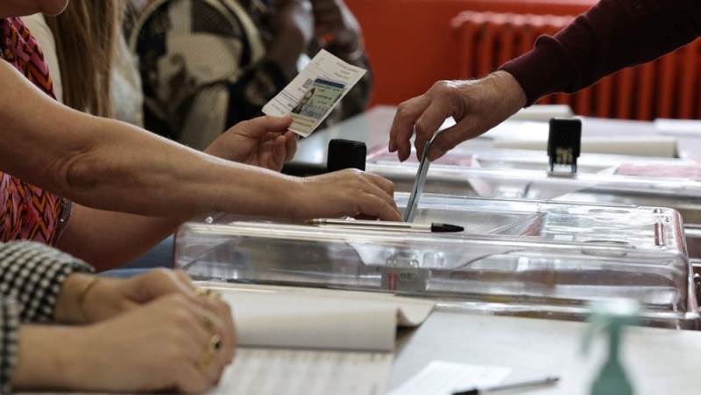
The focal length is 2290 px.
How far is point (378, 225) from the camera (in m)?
2.442
